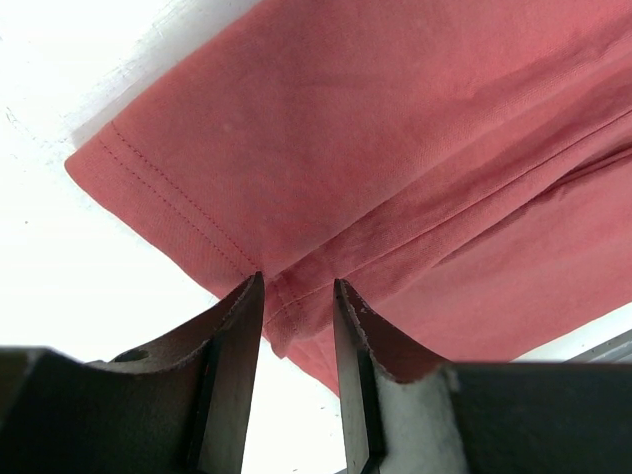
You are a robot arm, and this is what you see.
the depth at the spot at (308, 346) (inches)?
Estimated at 8.1 in.
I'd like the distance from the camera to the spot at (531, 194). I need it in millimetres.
Its depth is about 165 mm.
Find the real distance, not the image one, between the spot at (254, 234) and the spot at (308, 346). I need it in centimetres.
Close to 8.1 cm.
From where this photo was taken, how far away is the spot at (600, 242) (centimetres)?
It's about 19.6 cm away.
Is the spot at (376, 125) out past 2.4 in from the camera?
Yes
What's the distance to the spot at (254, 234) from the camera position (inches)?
Somewhere near 6.1 in.
